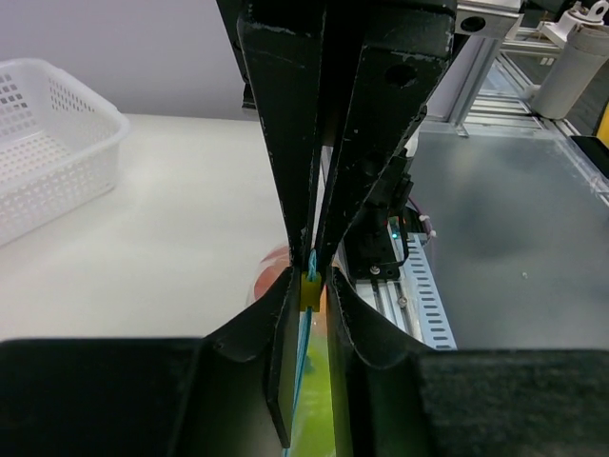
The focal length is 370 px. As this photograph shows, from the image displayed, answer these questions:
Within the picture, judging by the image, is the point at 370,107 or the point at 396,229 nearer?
the point at 370,107

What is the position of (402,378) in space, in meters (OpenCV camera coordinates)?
(0.009, 0.014, 0.035)

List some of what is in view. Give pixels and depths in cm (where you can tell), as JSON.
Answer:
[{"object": "blue zip strip", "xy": [303, 363]}, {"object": "yellow zip slider", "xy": [311, 291], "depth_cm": 14.8}]

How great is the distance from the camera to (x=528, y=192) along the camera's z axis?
64.6 cm

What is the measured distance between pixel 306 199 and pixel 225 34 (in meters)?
0.59

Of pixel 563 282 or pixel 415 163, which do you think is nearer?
pixel 563 282

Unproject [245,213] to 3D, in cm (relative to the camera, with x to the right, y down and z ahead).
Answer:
(-9.2, -2.2, 54.1)

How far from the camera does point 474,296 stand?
1.601ft

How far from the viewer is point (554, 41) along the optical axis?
108.6 centimetres

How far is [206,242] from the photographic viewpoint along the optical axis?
499 mm

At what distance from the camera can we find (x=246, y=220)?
0.53 meters

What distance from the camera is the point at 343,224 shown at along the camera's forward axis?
136 mm

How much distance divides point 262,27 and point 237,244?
0.43 meters

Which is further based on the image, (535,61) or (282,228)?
(535,61)

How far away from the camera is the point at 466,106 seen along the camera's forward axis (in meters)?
0.74

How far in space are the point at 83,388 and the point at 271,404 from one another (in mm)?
38

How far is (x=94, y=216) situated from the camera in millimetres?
505
